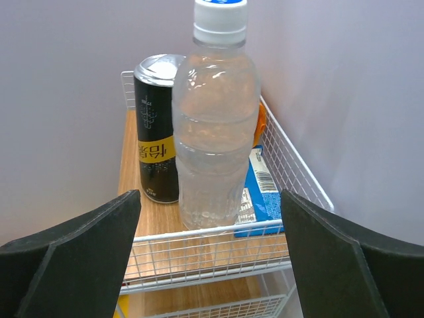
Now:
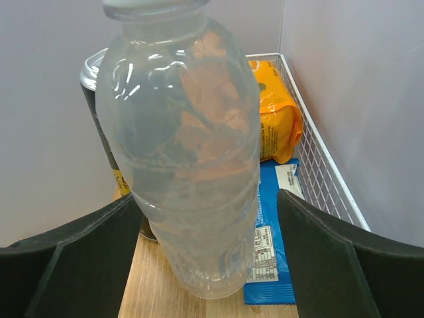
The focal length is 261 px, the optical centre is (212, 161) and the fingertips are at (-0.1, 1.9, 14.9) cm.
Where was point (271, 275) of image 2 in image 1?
[251, 218]
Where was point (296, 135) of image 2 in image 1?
[261, 126]
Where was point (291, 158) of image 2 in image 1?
[256, 145]
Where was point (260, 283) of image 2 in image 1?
[244, 224]
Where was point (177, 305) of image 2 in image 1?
[188, 241]
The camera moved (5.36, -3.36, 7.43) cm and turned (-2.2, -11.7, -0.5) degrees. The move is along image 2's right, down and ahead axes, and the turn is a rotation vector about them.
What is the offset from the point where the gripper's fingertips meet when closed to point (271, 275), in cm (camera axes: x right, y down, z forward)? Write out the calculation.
Same point in image 1: (251, 218)
Lens distortion: small
Without the rotation = (251, 218) rotated by (2.2, 11.7, 0.5) degrees = (307, 211)
Parallax in y = 211 - 275 = -64 px
Pixels from centre = 211 - 161 = 50 px
Depth = (focal length × move down - pixels from centre × move ahead) / parallax = (261 × (-3.36) - 50 × 7.43) / (-64) = (-876.96 - 371.5) / (-64) = -1248.46 / (-64) = 19.5 cm
Right of the camera = (x - centre x) × depth / focal length = (271 - 212) × 19.5 / 261 = 4.4 cm
Down from the camera = (y - centre y) × depth / focal length = (275 - 161) × 19.5 / 261 = 8.5 cm
From the fingertips = (right, down, depth) - fingertips = (4.4, 8.5, 19.5) - (-0.1, 1.9, 14.9) = (4.5, 6.6, 4.6) cm
Would the fingertips close on that exact spot? no
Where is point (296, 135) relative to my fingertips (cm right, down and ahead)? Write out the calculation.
Same point in image 1: (261, 126)
Lens distortion: small
Without the rotation = (261, 126) rotated by (2.2, 11.7, 0.5) degrees = (320, 114)
Parallax in x = 320 - 296 = 24 px
Pixels from centre = 320 - 212 = 108 px
Depth = (focal length × move right - pixels from centre × move ahead) / parallax = (261 × 5.36 - 108 × 7.43) / 24 = (1398.96 - 802.44) / 24 = 596.52 / 24 = 24.9 cm
Right of the camera = (x - centre x) × depth / focal length = (296 - 212) × 24.9 / 261 = 8.0 cm
Down from the camera = (y - centre y) × depth / focal length = (135 - 161) × 24.9 / 261 = -2.5 cm
From the fingertips = (right, down, depth) - fingertips = (8.0, -2.5, 24.9) - (-0.1, 1.9, 14.9) = (8.1, -4.4, 10.0) cm
Would the fingertips close on that exact spot? no
